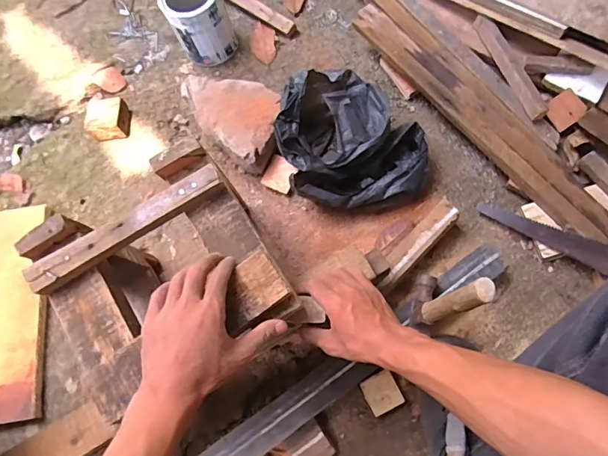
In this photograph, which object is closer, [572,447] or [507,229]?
[572,447]

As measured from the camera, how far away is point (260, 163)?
78.4cm

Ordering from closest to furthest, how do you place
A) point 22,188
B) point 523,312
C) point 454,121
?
1. point 523,312
2. point 454,121
3. point 22,188

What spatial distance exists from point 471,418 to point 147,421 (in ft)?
0.87

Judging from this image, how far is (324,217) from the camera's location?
787 millimetres

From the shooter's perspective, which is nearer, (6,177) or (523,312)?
(523,312)

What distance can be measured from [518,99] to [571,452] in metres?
0.65

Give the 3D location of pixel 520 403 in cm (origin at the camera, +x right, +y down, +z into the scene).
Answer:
(15.9, 12.9, 31.2)

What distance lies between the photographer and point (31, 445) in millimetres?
582

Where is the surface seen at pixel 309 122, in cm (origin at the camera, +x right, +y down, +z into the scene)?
(1.3, -19.3, 80.8)

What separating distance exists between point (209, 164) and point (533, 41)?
634mm

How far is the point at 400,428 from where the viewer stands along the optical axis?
672mm

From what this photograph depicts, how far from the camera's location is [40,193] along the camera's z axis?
33.78 inches

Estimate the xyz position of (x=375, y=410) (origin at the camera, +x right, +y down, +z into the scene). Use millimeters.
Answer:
(110, 276, 661)

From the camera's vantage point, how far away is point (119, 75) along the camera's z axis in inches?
36.48

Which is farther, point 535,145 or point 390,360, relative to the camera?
point 535,145

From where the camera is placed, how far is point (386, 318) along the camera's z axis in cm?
50.3

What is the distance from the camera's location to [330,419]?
2.274 ft

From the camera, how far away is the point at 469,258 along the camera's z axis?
0.69 meters

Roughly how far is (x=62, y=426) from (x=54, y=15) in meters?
0.84

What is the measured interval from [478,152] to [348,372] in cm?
44.6

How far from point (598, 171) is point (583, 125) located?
0.09 m

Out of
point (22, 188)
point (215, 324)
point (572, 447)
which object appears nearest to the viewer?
point (572, 447)
